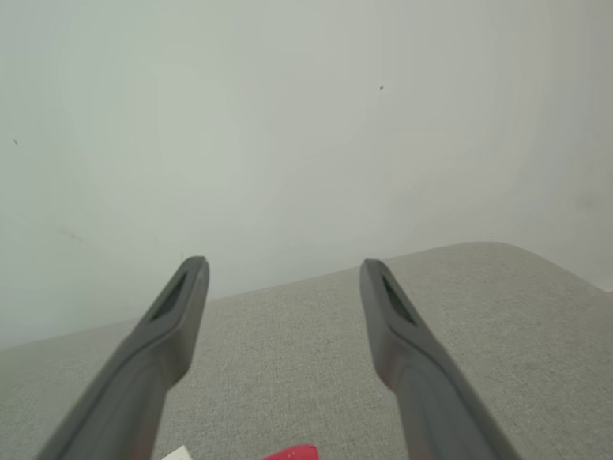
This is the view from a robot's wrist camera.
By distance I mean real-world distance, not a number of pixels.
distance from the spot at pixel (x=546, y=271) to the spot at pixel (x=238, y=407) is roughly 12.5 in
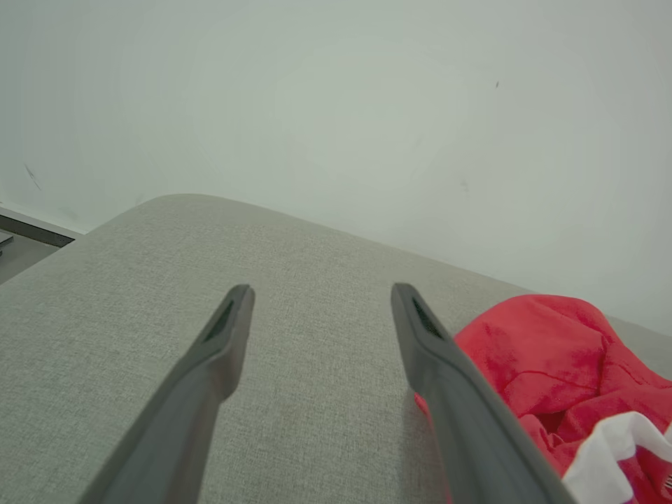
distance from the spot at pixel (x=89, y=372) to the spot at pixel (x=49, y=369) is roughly 0.9 in
